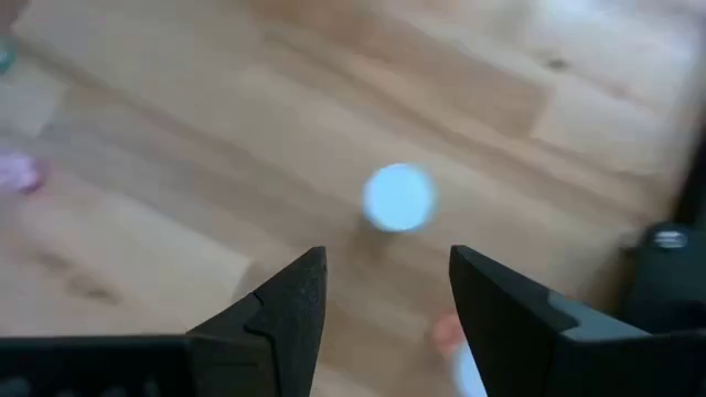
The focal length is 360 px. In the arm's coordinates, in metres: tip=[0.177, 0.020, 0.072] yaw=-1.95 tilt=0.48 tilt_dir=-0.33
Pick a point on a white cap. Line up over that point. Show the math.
White cap: pixel (398, 193)
Where the gripper would land: (384, 251)
Gap right in the image ≈ 0.003 m
Gap up in the image ≈ 0.024 m
Image right, in the arm's axes = (cos(yaw), sin(yaw)) = (cos(-1.95), sin(-1.95)) = (-0.370, -0.929)
Image up, in the arm's axes = (-sin(yaw), cos(yaw)) = (0.929, -0.370)
Move = gap right × image right + gap up × image up = 0.003 × (-0.370, -0.929) + 0.024 × (0.929, -0.370) = (0.021, -0.012) m
Goal = tip + move = (0.177, 0.020) + (0.021, -0.012) = (0.198, 0.008) m
Distance to move = √(0.021² + (-0.012)²) = 0.024 m
Lined up to begin with (within 0.02 m)? 0.024 ≥ 0.02, so no
